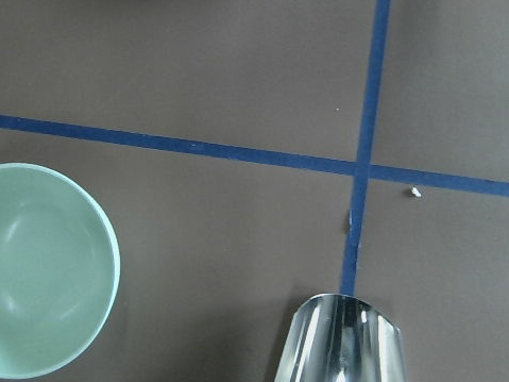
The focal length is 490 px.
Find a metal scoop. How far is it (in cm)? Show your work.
Location: (341, 374)
Endpoints: (280, 362), (403, 362)
Size in the image = 403 - 280 = 123 px
Actual size ≈ 8.3 cm
Depth = focal length × actual size / size in the image = 490 × 8.3 / 123 = 33.1 cm
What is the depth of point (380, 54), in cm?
35.5
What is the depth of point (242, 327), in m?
0.351
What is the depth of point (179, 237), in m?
0.360
